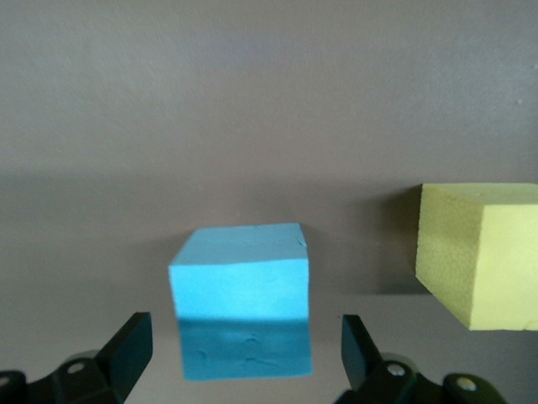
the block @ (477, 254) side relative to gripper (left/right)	right
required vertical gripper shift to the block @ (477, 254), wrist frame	up 4.1 cm
